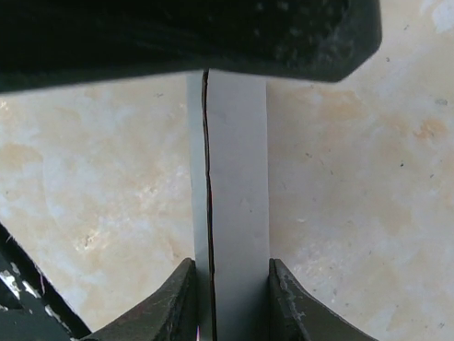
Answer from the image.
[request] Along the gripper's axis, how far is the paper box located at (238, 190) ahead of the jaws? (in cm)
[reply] 0.8 cm
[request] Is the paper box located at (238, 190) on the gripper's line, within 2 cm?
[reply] no
